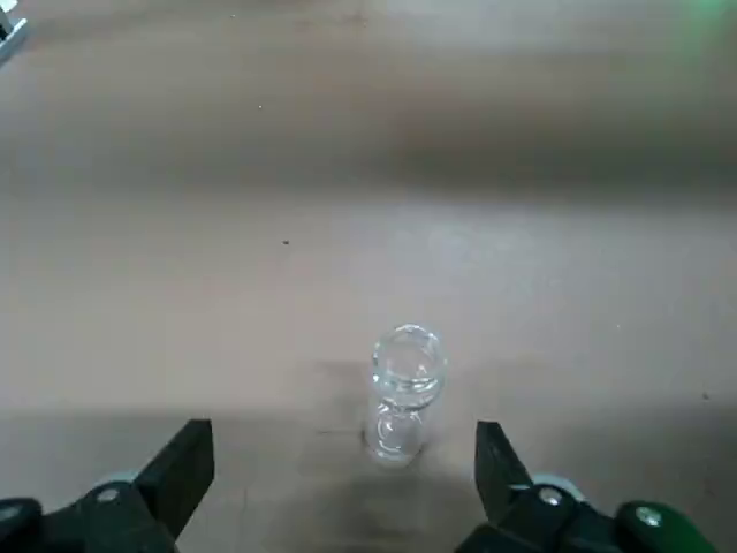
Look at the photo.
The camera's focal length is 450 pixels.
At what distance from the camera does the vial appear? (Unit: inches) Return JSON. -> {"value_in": 6.6}
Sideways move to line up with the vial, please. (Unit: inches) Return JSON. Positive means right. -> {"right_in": 0.9}
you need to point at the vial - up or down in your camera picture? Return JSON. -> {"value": "up"}
